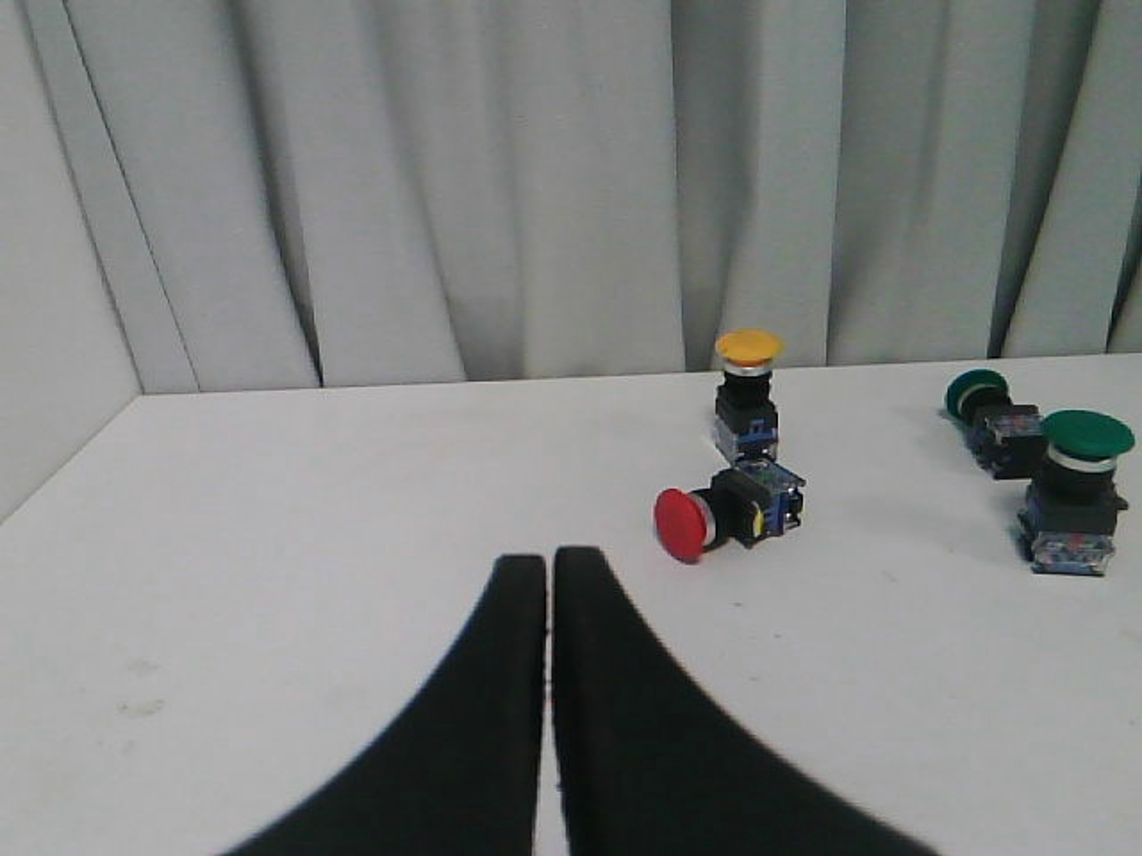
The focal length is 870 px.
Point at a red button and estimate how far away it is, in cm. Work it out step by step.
Pixel: (680, 521)
Endpoints: (681, 491), (681, 560)
Apparent span = 560 − 491 = 69 px
Physical span ≈ 3.7 cm
Depth = focal length × physical span ÷ apparent span = 870 × 3.7 ÷ 69 = 46.7 cm
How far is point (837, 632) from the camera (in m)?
0.407
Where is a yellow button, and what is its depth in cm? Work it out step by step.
Pixel: (746, 348)
Endpoints: (716, 347), (782, 347)
Apparent span = 782 − 716 = 66 px
Physical span ≈ 3.9 cm
Depth = focal length × physical span ÷ apparent span = 870 × 3.9 ÷ 66 = 51.4 cm
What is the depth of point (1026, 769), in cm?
33.3
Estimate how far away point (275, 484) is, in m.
0.570
